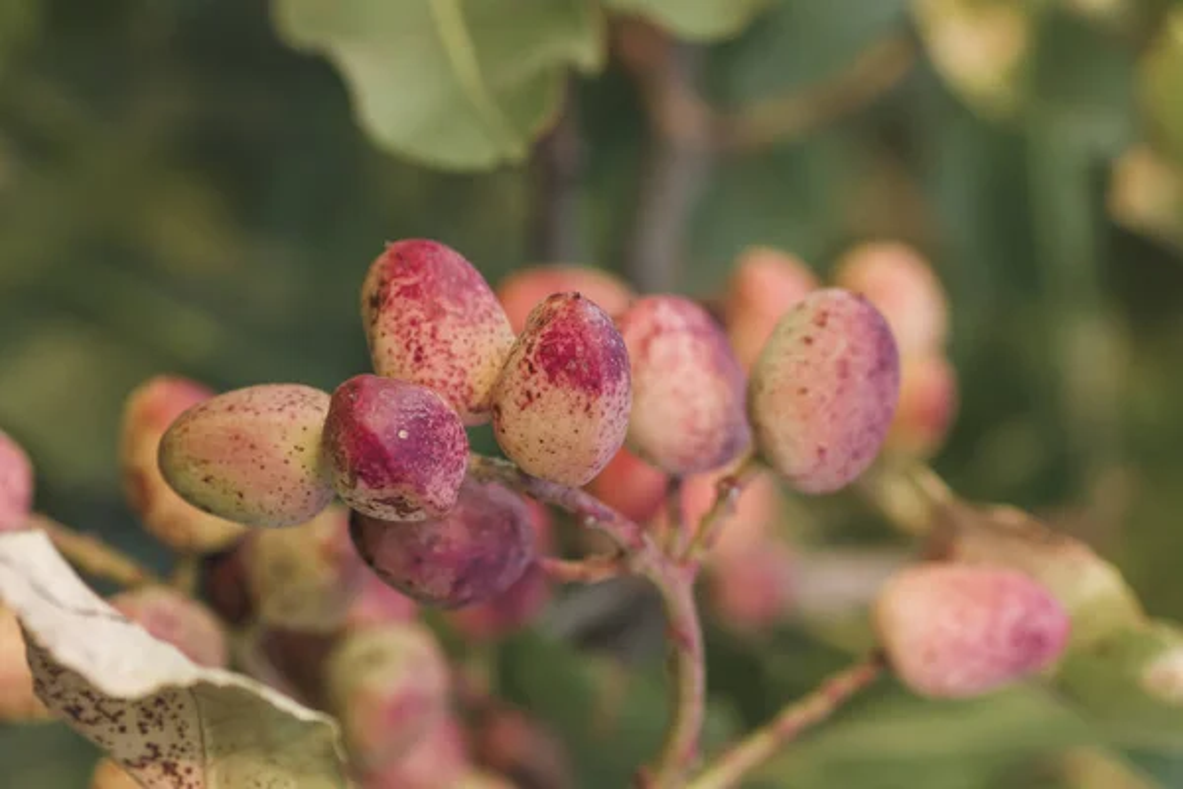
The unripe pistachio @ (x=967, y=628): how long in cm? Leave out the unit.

2.1

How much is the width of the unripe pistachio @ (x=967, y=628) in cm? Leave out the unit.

1.4

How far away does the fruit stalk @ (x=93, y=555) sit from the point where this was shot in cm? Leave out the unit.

22.8

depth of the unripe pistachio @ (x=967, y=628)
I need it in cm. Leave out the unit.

23.5

